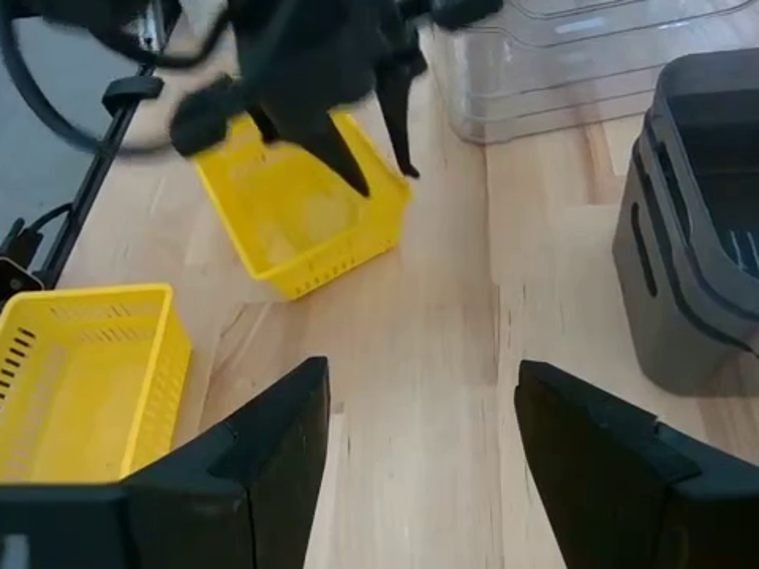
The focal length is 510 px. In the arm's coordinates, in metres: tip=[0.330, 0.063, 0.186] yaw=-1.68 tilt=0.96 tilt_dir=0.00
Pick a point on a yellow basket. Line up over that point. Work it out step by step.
Yellow basket: at (65, 413)
Spot straight below the gripper: (456, 525)
Error right in the image ≈ -0.246 m
Error up in the image ≈ 0.072 m
Image right, in the arm's axes = (cos(yaw), sin(yaw)) = (cos(-1.68), sin(-1.68)) = (-0.109, -0.994)
Image up, in the arm's axes = (-sin(yaw), cos(yaw)) = (0.994, -0.109)
Move = error right × image right + error up × image up = -0.246 × (-0.109, -0.994) + 0.072 × (0.994, -0.109) = (0.098, 0.237) m
New position = tip + move = (0.330, 0.063) + (0.098, 0.237) = (0.428, 0.300) m
Length of the move = √(0.098² + 0.237²) = 0.256 m
Lined up already (within 0.02 m)? 0.256 ≥ 0.02, so no
